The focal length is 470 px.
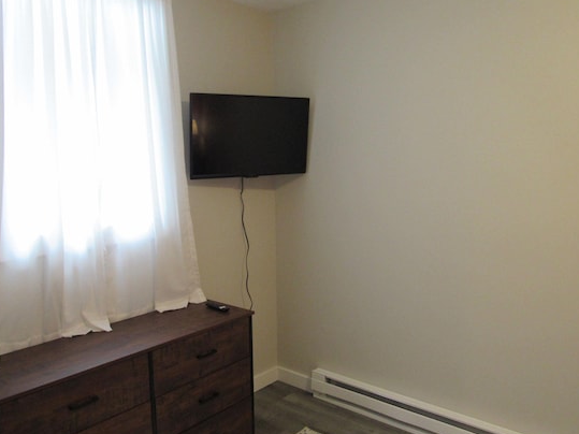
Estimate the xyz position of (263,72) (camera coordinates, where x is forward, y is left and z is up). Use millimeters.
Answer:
(3202, 176, 982)

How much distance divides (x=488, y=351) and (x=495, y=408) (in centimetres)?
30

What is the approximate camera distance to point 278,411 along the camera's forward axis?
9.88 ft

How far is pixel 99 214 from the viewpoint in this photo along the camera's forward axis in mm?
2268

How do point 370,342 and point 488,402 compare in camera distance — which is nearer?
point 488,402

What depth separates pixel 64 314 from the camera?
2.17 metres

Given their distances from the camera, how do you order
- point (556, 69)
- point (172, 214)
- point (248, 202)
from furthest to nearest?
1. point (248, 202)
2. point (172, 214)
3. point (556, 69)

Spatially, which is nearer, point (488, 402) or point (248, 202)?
point (488, 402)

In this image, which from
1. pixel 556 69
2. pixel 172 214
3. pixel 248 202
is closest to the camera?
pixel 556 69

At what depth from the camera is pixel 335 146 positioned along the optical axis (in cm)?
298

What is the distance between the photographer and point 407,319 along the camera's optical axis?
109 inches

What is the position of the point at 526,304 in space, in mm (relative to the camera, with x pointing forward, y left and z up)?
(2341, -1182, -436)

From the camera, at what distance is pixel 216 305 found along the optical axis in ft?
8.57

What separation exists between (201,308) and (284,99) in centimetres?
135

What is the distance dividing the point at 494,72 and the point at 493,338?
4.47 ft

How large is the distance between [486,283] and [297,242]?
1.27 metres

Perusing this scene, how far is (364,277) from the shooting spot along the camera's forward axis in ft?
9.63

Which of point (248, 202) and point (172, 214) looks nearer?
point (172, 214)

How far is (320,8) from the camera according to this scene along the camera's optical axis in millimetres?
2964

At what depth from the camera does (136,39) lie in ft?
7.87

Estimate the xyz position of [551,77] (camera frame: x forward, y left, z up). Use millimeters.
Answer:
(2192, -1213, 643)

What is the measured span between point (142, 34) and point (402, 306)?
6.83 ft

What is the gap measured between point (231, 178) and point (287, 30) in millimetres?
1066
